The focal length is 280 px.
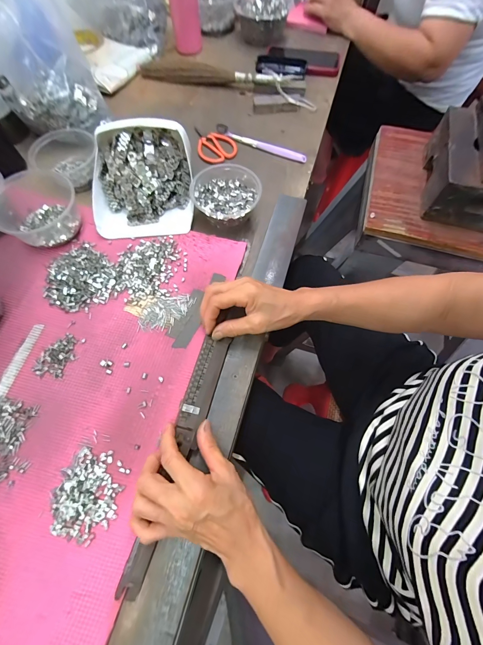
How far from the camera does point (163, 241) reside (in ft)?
1.39

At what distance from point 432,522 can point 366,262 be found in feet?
1.52

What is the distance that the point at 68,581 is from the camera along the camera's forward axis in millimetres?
267

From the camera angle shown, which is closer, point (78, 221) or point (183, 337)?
point (183, 337)

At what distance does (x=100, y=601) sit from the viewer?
261 millimetres

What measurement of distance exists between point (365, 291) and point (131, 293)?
313mm

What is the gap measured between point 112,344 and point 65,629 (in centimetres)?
27.1

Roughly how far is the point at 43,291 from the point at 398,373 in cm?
58.1

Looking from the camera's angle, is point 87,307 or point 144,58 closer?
point 87,307

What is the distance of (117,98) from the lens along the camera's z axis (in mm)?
577

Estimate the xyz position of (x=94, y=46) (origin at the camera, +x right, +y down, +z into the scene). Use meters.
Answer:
(-0.322, -0.602, 0.613)

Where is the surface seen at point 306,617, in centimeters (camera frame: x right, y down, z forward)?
(5.6, 25.4, 24.2)

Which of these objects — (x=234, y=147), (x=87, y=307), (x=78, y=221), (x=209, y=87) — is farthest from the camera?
(x=209, y=87)

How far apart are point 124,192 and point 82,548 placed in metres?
0.45

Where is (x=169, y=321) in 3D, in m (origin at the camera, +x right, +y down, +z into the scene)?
(-0.096, -0.002, 0.375)

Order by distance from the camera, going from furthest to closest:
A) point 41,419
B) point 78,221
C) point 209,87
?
point 209,87 > point 78,221 > point 41,419

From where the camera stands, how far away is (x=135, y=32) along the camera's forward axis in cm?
62.3

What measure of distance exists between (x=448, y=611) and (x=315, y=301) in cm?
27.1

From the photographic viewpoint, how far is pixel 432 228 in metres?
0.49

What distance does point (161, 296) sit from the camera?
388 millimetres

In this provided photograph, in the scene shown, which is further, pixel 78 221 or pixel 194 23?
pixel 194 23

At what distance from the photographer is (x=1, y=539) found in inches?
11.05

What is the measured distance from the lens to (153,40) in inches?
25.13
